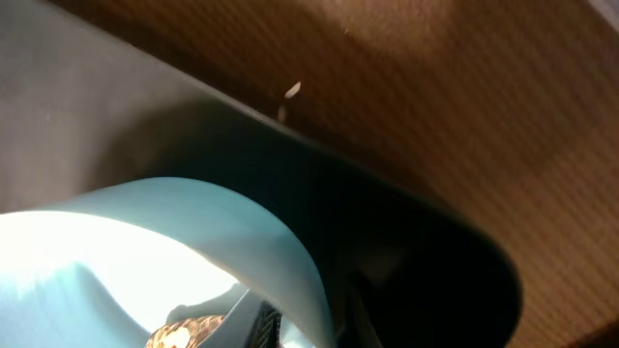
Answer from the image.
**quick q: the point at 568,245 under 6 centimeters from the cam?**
nope

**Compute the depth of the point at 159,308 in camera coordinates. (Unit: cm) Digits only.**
11.9

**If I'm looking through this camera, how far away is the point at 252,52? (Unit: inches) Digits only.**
3.7

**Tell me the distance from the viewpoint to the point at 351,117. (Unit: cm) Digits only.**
9.7

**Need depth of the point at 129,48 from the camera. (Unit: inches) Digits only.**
3.8

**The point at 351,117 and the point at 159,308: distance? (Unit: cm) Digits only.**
10.1

